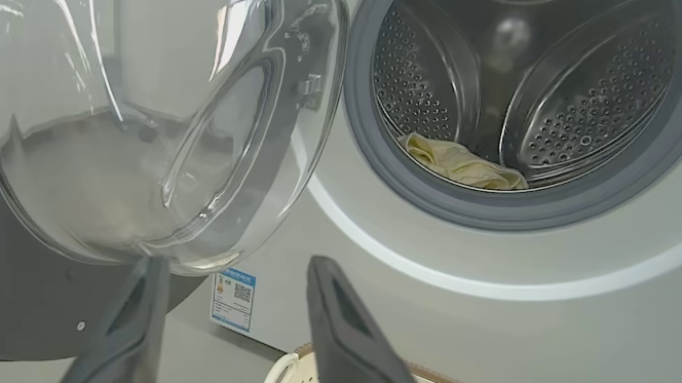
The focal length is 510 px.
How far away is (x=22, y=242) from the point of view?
0.28 metres

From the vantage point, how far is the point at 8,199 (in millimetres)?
261

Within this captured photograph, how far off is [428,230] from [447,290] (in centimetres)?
7.3

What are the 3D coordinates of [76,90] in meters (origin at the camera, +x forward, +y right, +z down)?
(0.248, -0.141, -0.055)

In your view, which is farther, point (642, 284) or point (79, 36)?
point (642, 284)

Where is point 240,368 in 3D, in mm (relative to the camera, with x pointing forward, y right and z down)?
(744, -150, 270)

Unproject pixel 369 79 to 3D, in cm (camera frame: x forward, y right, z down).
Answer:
(57.2, 2.9, -12.3)

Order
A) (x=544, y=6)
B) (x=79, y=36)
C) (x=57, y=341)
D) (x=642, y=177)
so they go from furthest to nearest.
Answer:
(x=544, y=6), (x=642, y=177), (x=57, y=341), (x=79, y=36)

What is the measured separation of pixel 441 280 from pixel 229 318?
1.084 ft

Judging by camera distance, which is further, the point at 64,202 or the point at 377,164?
the point at 377,164

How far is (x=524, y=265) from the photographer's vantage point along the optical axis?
0.61 m

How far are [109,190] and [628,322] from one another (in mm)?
540

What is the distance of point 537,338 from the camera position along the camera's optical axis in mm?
618

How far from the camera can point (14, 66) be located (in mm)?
233

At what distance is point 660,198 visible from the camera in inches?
21.33

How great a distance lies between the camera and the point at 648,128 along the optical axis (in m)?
0.53

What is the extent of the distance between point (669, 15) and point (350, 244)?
382mm

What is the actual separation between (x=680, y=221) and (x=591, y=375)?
0.643 ft

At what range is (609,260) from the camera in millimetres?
577

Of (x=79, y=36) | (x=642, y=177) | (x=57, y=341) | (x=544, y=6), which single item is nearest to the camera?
(x=79, y=36)

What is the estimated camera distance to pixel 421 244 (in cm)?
63.5

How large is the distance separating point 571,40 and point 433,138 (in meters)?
0.22

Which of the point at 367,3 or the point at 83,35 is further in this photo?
the point at 367,3
